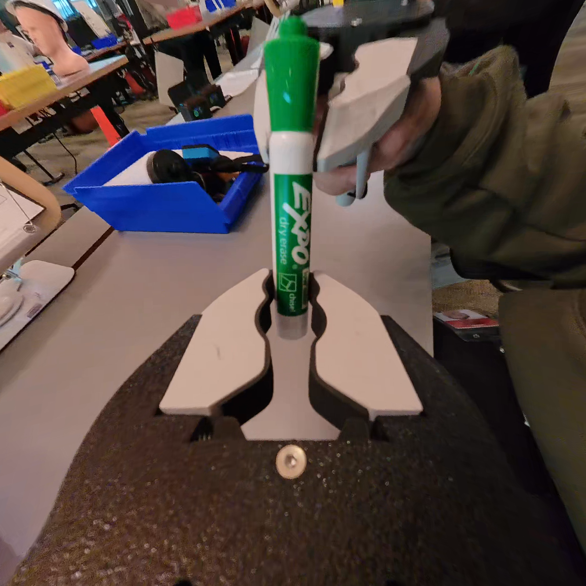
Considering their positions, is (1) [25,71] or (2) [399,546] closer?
(2) [399,546]

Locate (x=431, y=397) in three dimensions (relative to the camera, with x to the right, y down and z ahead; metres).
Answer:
(0.037, 0.028, 0.065)

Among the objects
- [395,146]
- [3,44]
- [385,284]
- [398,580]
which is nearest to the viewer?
[398,580]

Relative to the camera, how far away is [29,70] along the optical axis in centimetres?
126.6

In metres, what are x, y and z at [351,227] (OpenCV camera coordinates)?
(0.087, -0.097, 0.364)

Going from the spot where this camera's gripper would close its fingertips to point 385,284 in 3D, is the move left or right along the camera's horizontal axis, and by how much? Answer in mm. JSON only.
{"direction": "right", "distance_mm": 112}

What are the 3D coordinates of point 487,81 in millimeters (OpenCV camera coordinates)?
(142, -154, 179)

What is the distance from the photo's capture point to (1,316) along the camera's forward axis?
15.62 inches

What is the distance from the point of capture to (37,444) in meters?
0.270

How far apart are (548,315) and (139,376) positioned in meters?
0.318

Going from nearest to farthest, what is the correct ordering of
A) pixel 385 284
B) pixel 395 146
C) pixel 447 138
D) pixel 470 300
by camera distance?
pixel 395 146, pixel 447 138, pixel 385 284, pixel 470 300

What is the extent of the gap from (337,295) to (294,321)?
0.097ft

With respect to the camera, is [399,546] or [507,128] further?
[507,128]

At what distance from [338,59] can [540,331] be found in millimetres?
270

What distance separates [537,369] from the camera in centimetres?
20.4

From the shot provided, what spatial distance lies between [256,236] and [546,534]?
0.418m

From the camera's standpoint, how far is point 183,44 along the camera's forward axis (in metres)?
2.470

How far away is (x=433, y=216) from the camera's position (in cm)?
23.2

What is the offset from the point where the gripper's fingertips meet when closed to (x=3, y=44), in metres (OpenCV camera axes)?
(-1.718, -1.466, 1.316)

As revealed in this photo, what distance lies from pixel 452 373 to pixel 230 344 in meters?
0.264

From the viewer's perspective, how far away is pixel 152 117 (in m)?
3.488

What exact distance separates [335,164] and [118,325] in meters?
0.377

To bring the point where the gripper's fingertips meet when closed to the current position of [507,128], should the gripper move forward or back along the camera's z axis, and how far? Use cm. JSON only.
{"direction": "forward", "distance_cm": 4.7}

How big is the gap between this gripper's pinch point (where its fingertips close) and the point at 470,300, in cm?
107.9

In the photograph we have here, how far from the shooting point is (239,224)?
16.82 inches

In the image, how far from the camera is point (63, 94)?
135.6 cm
